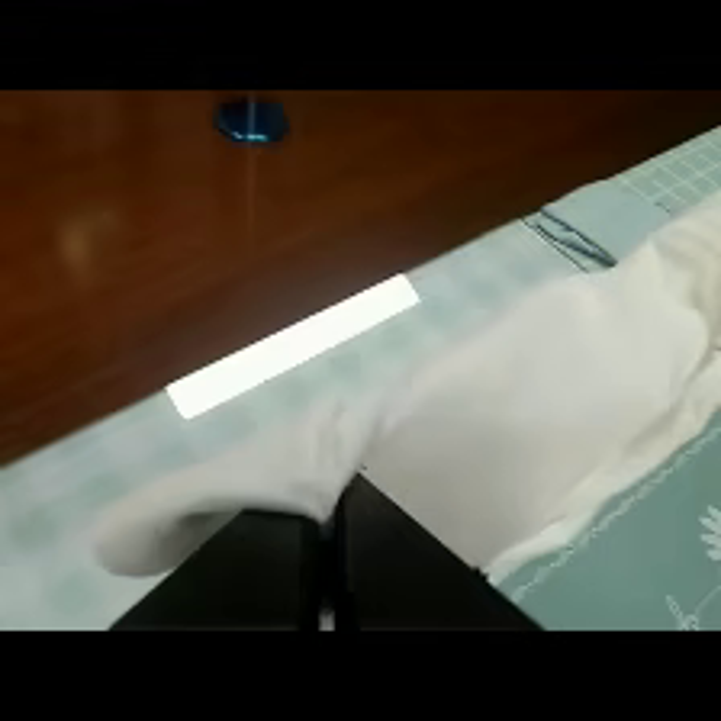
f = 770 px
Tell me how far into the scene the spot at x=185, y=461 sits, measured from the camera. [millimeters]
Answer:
781
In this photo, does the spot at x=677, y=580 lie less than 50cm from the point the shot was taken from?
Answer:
no
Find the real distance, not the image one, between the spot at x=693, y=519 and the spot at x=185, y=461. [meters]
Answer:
0.537
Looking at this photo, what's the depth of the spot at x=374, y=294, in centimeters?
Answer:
96.4
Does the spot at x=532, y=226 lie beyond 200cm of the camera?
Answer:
no
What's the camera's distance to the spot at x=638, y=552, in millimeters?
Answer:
787
